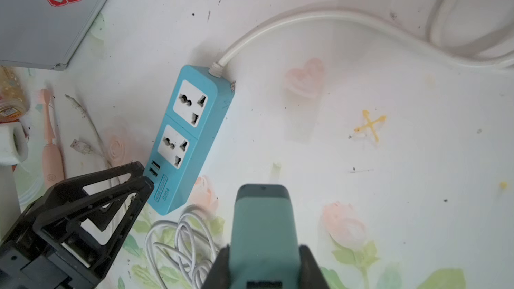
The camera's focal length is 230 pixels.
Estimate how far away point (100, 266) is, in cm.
19.3
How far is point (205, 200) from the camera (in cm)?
28.0
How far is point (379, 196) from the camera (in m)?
0.203
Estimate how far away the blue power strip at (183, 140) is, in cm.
25.4
